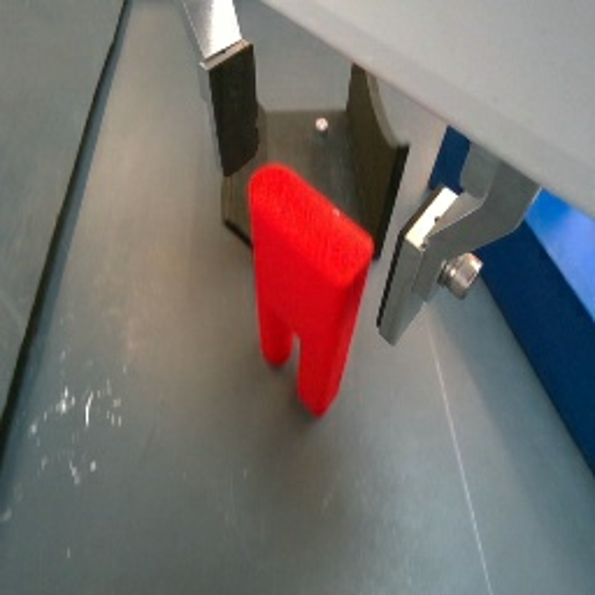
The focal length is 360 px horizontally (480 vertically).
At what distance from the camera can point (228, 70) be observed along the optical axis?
14.2 cm

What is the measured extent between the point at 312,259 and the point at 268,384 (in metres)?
0.101

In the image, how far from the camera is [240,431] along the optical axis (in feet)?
0.664

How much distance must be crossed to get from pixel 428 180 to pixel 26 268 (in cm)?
28.8

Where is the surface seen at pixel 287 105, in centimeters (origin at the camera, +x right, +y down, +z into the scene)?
(-0.3, -12.9, 32.4)

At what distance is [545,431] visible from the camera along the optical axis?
0.675 ft

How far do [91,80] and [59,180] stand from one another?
0.096 meters

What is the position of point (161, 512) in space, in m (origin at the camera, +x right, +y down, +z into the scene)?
(-0.066, 0.083, 0.184)

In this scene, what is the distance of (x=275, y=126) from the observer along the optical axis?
0.989 feet

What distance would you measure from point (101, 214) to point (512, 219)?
265 mm

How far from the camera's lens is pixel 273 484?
0.626 feet

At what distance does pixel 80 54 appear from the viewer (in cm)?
31.4

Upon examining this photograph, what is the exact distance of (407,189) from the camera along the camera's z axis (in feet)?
0.931

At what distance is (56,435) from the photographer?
199 mm

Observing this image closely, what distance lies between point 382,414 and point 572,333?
10.6 centimetres

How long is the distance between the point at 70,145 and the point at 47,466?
0.595 ft

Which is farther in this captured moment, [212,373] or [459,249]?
[212,373]

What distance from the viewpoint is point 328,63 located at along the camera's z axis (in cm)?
35.3

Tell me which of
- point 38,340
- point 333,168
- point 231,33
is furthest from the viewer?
point 333,168

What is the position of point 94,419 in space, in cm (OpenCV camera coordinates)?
(-11.1, 5.2, 20.3)

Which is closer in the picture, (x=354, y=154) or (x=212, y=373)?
(x=212, y=373)

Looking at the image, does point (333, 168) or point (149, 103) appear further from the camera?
point (149, 103)

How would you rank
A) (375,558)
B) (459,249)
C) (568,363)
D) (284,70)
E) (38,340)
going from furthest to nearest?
(284,70) > (38,340) > (568,363) > (375,558) > (459,249)
